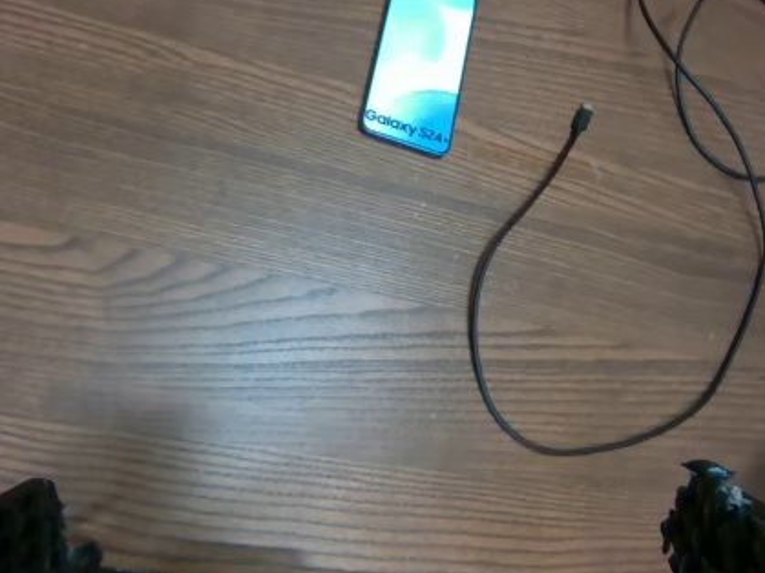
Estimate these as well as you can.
The arm's lateral step to align the jaws with the phone is 0.05 m to the right.
Counting only the direction the gripper points, the phone is ahead of the jaw tips by 0.44 m.
Seen from the wrist camera, the phone sits off the gripper axis vertically, at 0.03 m up.
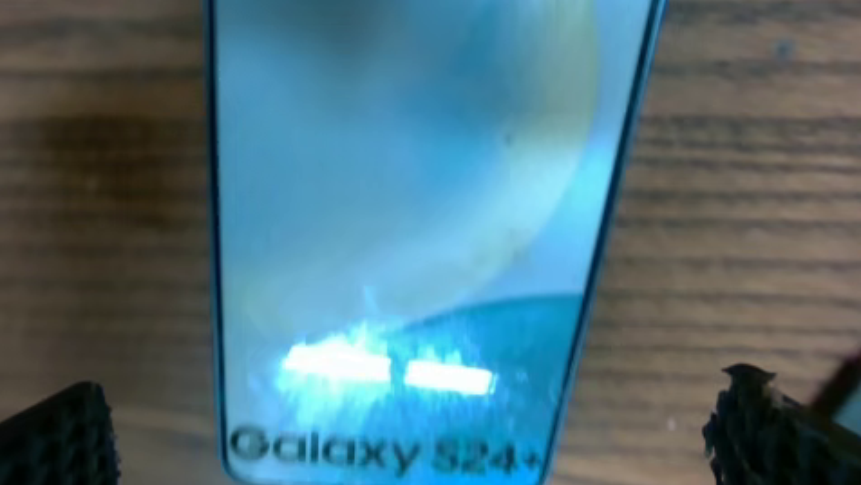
Counting only the direction the gripper points, the phone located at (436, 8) is ahead of the jaw tips by 0.03 m.
Seen from the wrist camera, the phone sits off the gripper axis vertically, at 0.06 m up.
